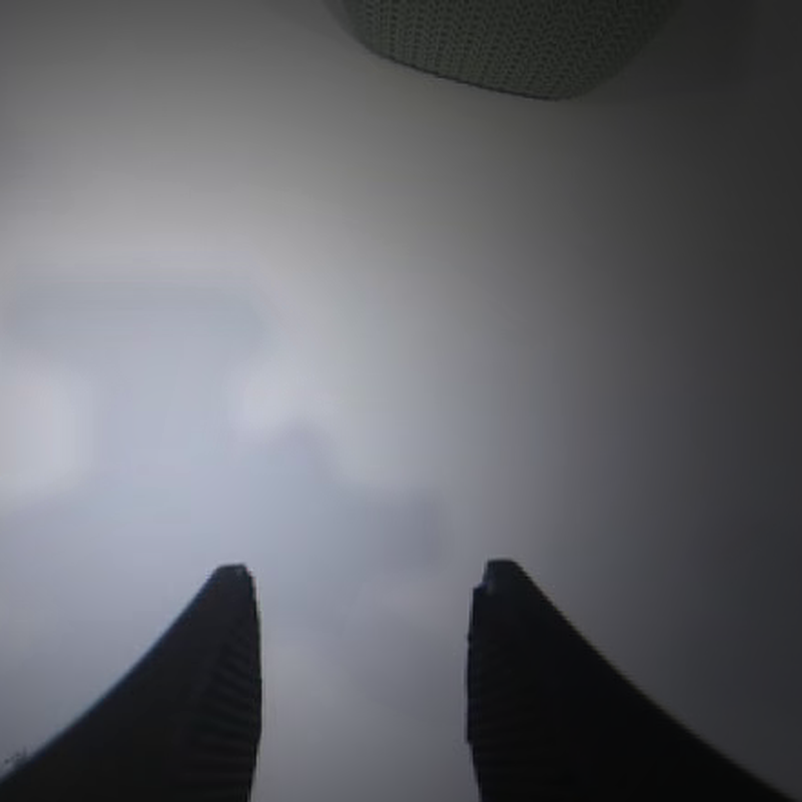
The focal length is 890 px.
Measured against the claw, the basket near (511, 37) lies right.
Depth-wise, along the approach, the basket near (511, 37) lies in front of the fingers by 275 mm.
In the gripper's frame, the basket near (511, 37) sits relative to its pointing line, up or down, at 58 mm up.
